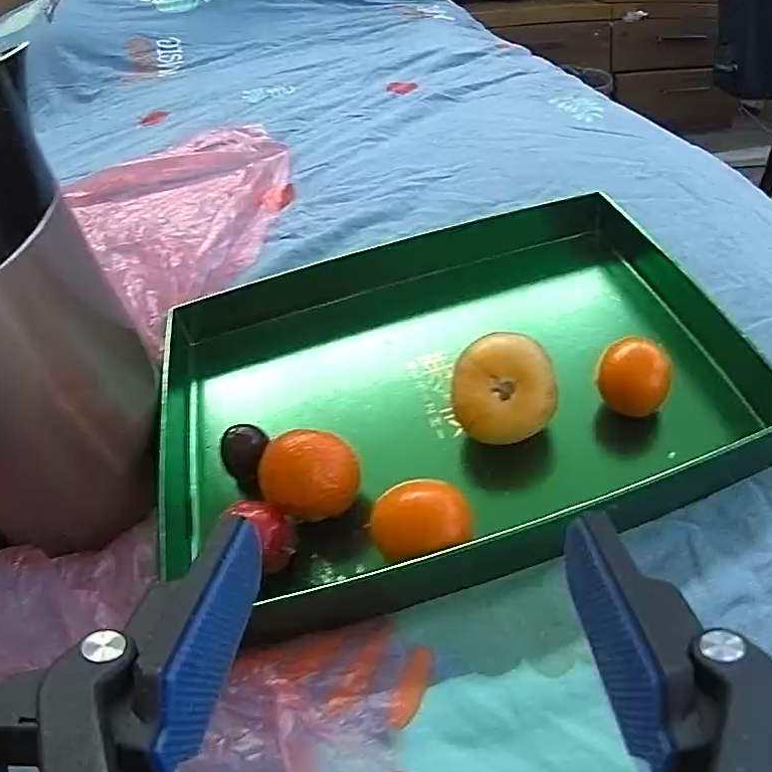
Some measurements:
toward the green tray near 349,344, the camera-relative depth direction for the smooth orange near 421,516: farther
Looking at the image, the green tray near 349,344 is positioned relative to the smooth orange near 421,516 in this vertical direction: up.
